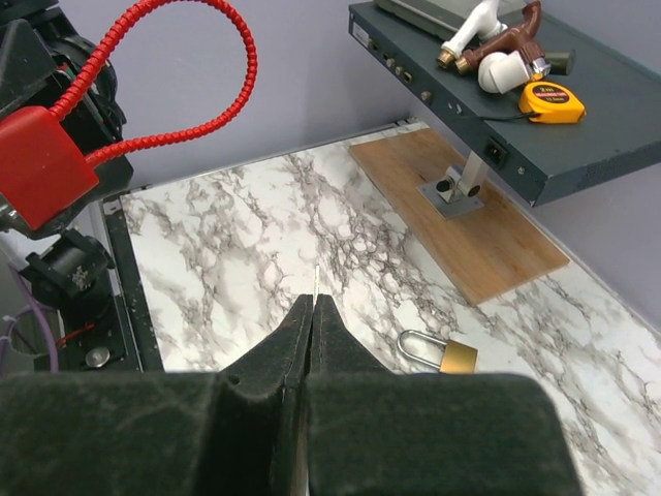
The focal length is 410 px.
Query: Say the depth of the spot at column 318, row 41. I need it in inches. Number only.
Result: 31
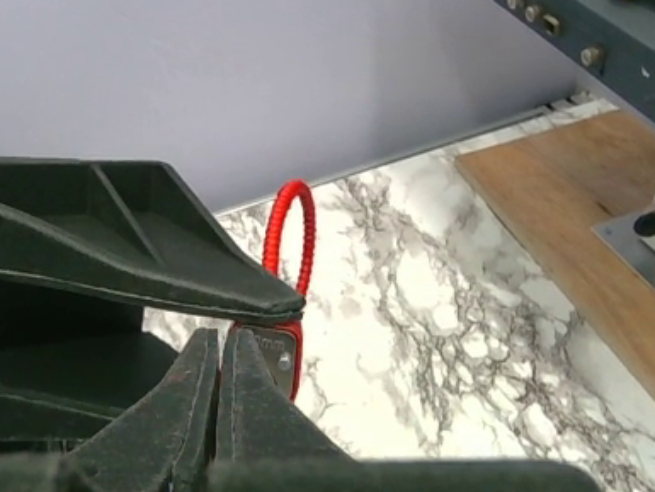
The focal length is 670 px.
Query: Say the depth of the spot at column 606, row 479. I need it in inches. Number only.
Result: 21
